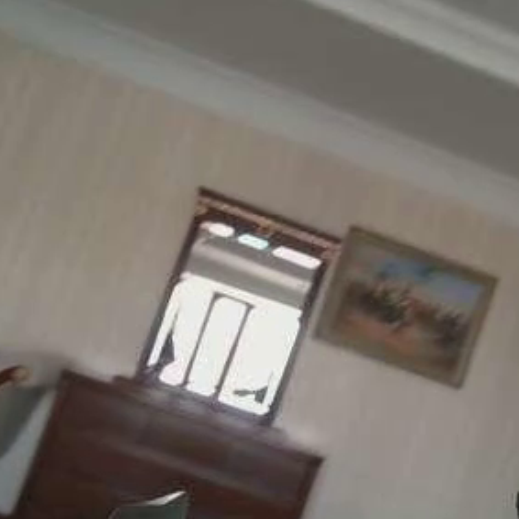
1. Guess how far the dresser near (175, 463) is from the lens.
2.95 m.
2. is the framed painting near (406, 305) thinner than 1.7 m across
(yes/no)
Yes.
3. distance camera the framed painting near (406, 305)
3.53 m.
